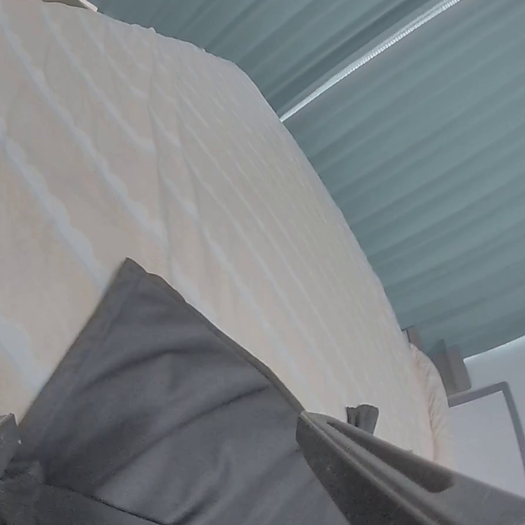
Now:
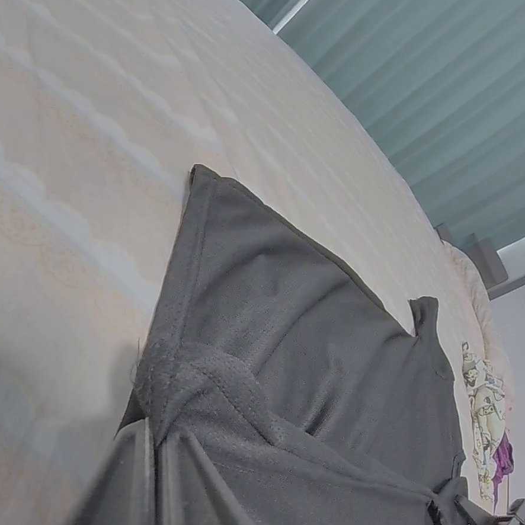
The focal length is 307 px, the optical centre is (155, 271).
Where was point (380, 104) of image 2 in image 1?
[369, 203]
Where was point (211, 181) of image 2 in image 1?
[134, 278]
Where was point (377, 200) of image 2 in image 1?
[339, 301]
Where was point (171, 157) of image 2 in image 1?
[107, 246]
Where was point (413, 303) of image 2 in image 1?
[351, 410]
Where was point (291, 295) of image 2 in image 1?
[188, 397]
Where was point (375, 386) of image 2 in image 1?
[272, 495]
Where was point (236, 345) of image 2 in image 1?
[109, 437]
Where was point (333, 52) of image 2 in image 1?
[336, 146]
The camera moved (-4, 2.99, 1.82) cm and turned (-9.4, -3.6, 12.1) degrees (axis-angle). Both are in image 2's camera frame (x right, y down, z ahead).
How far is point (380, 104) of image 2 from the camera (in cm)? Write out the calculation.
In image 1: (369, 203)
Lens distortion: too large to triangulate
Estimated depth: about 112.3 cm
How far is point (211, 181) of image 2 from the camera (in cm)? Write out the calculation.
In image 1: (134, 278)
Lens distortion: small
With the camera's turn undone = (134, 278) rotated by (9.4, 3.6, -12.1) degrees = (150, 230)
Parallax in x = 150 - 211 = -61 px
Pixels from centre = 150 - 155 = -5 px
Depth = (focal length * move right - pixels from centre * move ahead) / parallax = (307 * (-4) - (-5) * 1.82) / (-61) = (-1228 - (-9.1)) / (-61) = -1218.9 / (-61) = 20.0 cm
